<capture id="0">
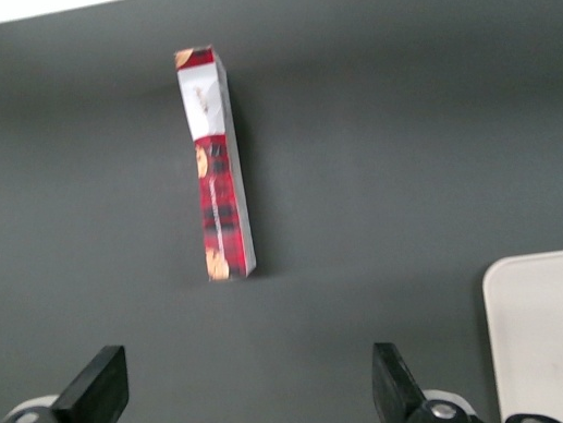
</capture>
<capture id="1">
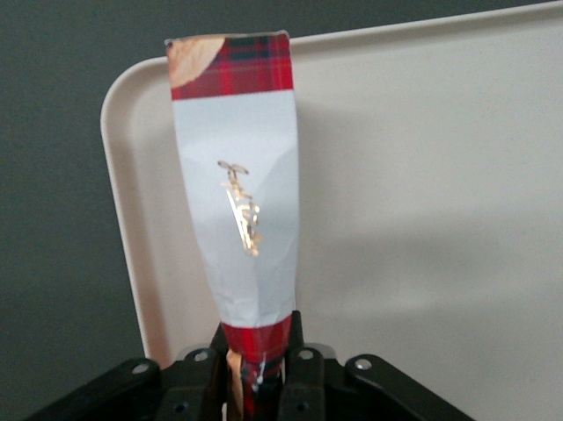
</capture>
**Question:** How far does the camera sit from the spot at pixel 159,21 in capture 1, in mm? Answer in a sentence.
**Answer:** That's 179 mm.

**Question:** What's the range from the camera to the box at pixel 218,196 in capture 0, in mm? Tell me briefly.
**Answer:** Roughly 427 mm.

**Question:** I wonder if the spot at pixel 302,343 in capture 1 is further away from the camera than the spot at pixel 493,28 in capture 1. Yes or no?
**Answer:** no

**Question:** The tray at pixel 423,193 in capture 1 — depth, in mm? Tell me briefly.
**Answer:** Roughly 193 mm from the viewpoint.

